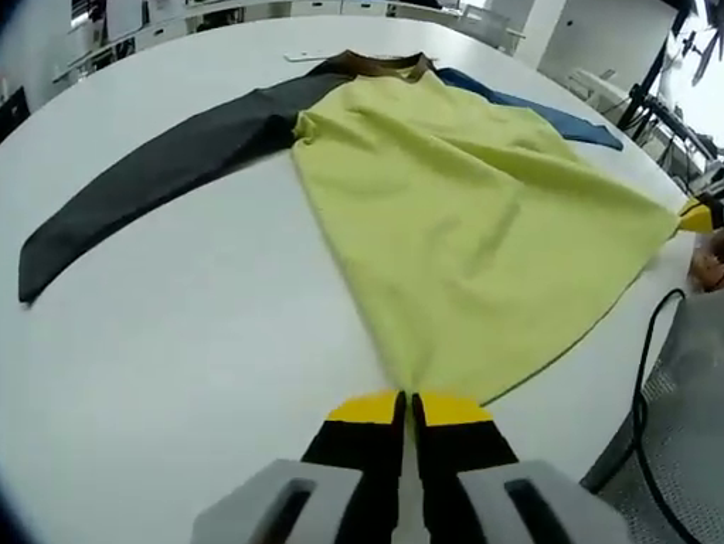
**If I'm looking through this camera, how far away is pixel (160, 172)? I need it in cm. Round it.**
Approximately 20 centimetres.

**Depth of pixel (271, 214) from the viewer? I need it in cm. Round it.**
Approximately 19 centimetres.

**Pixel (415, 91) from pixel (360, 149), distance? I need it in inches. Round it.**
Approximately 6 inches.

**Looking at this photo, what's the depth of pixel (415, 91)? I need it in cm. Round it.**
Approximately 32 centimetres.

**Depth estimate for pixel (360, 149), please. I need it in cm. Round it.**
Approximately 23 centimetres.

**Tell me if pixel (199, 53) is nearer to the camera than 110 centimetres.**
Yes.

